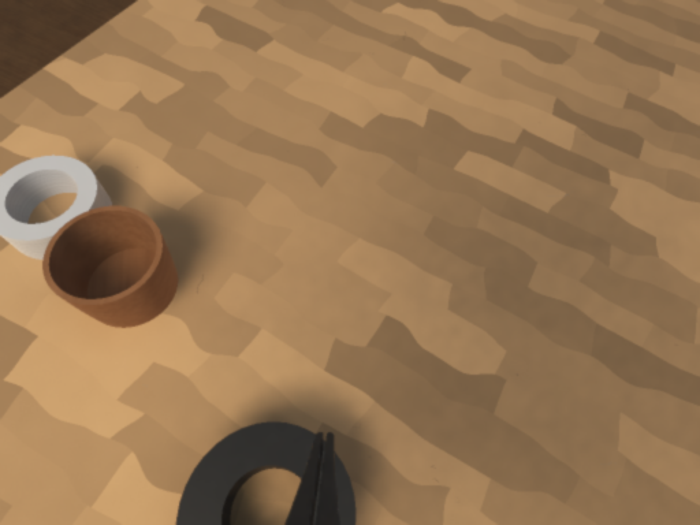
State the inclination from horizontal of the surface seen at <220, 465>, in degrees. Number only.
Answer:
0
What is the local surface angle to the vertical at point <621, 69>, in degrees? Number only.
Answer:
90
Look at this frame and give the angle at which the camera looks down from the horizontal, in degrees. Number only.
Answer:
62
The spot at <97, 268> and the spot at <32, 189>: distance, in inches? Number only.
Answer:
2
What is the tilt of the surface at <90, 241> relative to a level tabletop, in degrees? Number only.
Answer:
86
